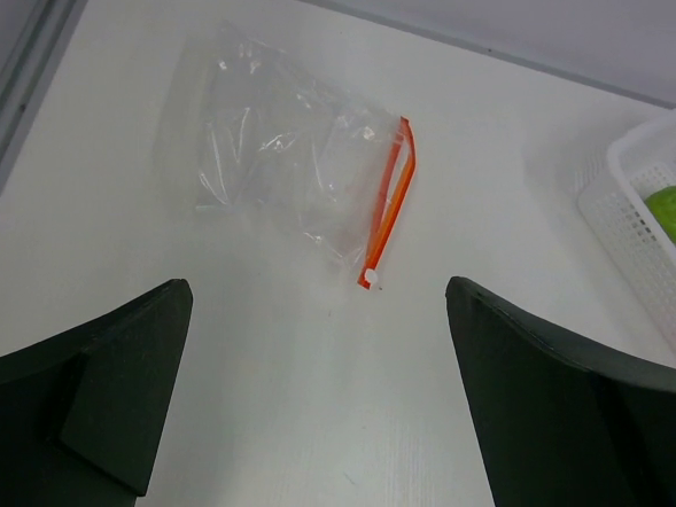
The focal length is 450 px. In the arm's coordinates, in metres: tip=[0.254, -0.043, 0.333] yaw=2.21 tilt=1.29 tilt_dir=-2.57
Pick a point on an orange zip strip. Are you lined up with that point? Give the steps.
Orange zip strip: pixel (381, 226)
Where the gripper would land, going straight down: (242, 378)
Offset right in the picture ≈ 0.148 m
Offset up in the picture ≈ 0.173 m
Picture right, in the arm's axes = (cos(yaw), sin(yaw)) = (cos(2.21), sin(2.21)) = (-0.597, 0.803)
Picture up, in the arm's axes = (-sin(yaw), cos(yaw)) = (-0.803, -0.597)
Move = offset right · picture right + offset up · picture up = 0.148 · (-0.597, 0.803) + 0.173 · (-0.803, -0.597) = (-0.227, 0.016) m
Target = tip + move = (0.254, -0.043) + (-0.227, 0.016) = (0.027, -0.027) m
Distance to move = √((-0.227)² + 0.016²) = 0.228 m
Lined up (within 0.02 m)? 0.228 ≥ 0.02, so no
